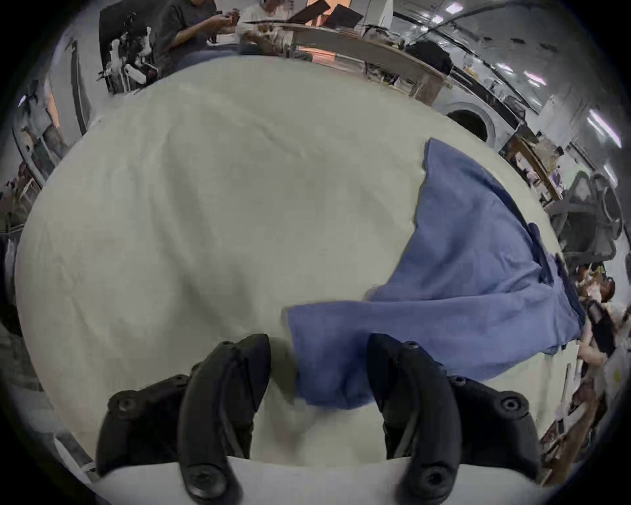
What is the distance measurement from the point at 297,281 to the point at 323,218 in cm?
4.6

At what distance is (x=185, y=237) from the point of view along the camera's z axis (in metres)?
0.102

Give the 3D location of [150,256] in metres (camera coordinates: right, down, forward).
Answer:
(-0.109, 0.002, 0.092)

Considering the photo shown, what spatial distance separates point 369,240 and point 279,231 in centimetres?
5.9

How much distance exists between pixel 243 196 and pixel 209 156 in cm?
6.5

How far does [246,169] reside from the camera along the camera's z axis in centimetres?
13.3

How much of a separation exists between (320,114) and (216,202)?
174mm

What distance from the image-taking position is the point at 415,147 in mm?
202

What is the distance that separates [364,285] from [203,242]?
0.103m

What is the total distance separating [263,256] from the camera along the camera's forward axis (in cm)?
10.6

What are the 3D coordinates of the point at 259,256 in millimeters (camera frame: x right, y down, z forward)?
(-33, 2, 106)

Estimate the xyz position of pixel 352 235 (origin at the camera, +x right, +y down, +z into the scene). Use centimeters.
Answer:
(2.4, -1.2, 12.1)

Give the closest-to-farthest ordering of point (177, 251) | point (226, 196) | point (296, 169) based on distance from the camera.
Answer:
point (177, 251)
point (226, 196)
point (296, 169)

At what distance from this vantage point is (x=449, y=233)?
0.144 meters

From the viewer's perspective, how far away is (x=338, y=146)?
0.536 ft

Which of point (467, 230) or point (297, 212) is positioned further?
point (467, 230)

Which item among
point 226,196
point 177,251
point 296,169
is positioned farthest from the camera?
point 296,169

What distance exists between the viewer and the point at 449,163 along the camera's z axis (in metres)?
0.198

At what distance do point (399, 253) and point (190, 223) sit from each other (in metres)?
0.146

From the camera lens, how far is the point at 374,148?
175mm

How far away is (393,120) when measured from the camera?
0.236 meters

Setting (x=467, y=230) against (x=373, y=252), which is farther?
(x=467, y=230)

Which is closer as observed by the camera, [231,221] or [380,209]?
[231,221]
